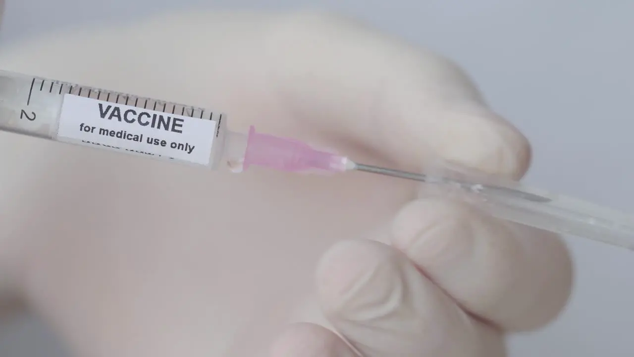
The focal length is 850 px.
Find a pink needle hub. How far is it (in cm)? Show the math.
Location: (290, 155)
Edges: (246, 147), (349, 165)
Apparent size = sqrt((349 - 246)**2 + (165 - 147)**2) = 105 px
True size ~ 1.8 cm
Depth = focal length * true size / apparent size = 850 * 1.8 / 105 = 14.6 cm
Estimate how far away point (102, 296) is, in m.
0.183
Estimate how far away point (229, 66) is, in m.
0.190
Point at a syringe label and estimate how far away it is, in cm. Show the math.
Location: (135, 129)
Edges: (59, 115), (213, 142)
Apparent size = sqrt((213 - 59)**2 + (142 - 115)**2) = 156 px
True size ~ 2.7 cm
Depth = focal length * true size / apparent size = 850 * 2.7 / 156 = 14.7 cm
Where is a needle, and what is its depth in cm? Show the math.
Location: (454, 182)
Edges: (353, 166), (550, 199)
Apparent size = sqrt((550 - 353)**2 + (199 - 166)**2) = 200 px
True size ~ 3.3 cm
Depth = focal length * true size / apparent size = 850 * 3.3 / 200 = 14.0 cm
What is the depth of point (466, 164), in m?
0.145
